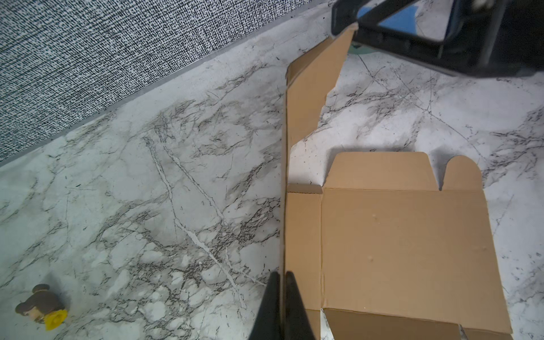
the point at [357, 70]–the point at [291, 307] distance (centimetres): 34.2
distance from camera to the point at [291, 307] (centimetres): 7.0
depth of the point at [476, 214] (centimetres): 23.6
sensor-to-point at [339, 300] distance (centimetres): 23.0
